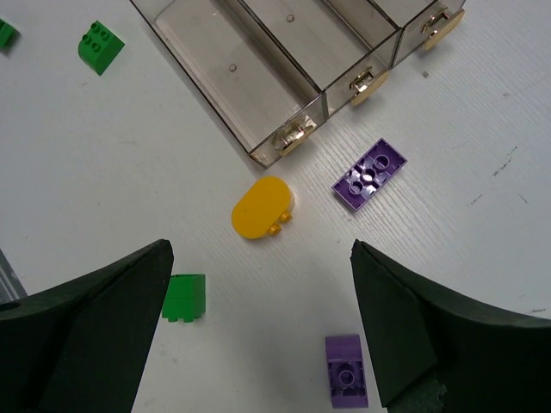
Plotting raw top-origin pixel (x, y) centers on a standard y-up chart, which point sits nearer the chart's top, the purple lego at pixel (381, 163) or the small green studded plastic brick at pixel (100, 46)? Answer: The purple lego.
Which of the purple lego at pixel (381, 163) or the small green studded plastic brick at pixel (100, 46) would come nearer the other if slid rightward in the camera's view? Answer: The small green studded plastic brick.
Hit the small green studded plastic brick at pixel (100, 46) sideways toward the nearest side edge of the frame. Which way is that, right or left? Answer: Left.
